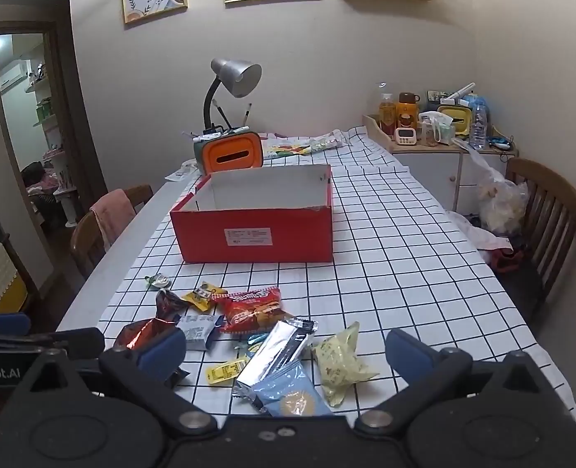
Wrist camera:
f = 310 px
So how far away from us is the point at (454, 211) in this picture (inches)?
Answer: About 44.0 in.
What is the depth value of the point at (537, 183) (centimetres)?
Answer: Roughly 86.5 cm from the viewpoint.
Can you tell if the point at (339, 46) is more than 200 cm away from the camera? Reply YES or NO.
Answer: NO
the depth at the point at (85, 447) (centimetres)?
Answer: It's roughly 3.7 cm from the lens.
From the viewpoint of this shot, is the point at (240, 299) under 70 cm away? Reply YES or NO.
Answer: YES
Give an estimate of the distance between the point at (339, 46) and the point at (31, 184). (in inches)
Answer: It comes to 146.3 in.
